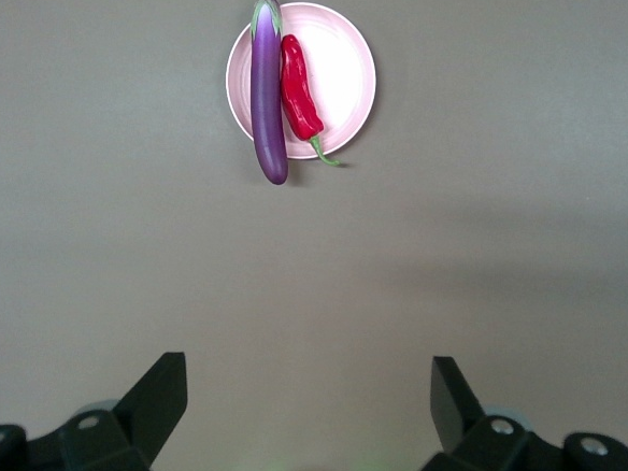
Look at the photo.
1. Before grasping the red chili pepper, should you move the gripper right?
no
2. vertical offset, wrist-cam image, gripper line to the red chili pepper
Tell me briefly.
Approximately 176 millimeters up.
